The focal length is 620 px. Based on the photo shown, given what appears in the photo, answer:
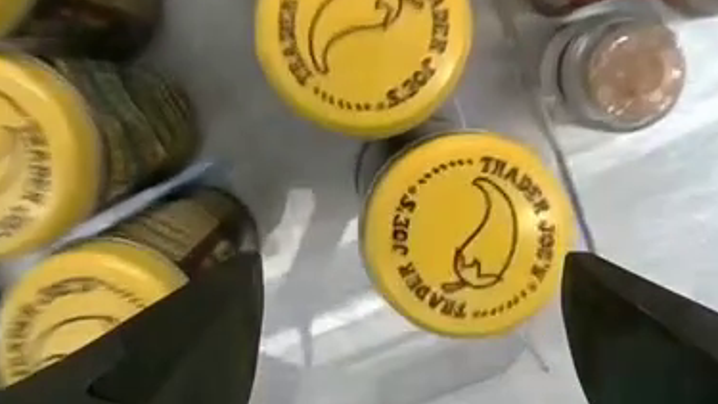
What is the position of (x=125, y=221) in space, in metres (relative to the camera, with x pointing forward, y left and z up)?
(0.179, 0.067, -0.005)

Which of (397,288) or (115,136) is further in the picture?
(115,136)

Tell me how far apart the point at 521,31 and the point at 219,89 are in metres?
0.124

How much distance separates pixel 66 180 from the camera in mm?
142

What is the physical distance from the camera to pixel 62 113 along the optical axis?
14.0 cm

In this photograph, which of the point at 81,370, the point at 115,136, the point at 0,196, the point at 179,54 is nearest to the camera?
the point at 81,370

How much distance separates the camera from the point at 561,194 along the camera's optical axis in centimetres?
14.4

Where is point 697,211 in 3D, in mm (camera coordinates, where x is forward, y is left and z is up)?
(260, -143, -4)

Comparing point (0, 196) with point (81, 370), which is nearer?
point (81, 370)

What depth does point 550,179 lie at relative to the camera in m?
0.143

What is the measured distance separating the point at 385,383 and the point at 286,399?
4.4 cm

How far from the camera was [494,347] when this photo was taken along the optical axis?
0.888 feet

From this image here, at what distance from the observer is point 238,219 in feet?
0.781

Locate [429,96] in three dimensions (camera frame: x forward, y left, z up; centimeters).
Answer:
(13.9, -1.6, 2.4)

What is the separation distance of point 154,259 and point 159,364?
0.312ft

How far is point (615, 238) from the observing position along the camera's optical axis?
0.262 metres

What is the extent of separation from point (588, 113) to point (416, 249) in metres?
0.094

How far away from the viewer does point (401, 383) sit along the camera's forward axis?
10.77 inches

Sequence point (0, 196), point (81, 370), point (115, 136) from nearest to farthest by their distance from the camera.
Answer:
point (81, 370) < point (0, 196) < point (115, 136)

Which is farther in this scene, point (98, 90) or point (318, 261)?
point (318, 261)

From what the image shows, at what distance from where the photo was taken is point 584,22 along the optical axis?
0.211 metres

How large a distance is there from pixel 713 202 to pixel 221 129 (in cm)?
20.8

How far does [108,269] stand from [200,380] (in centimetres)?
8.5
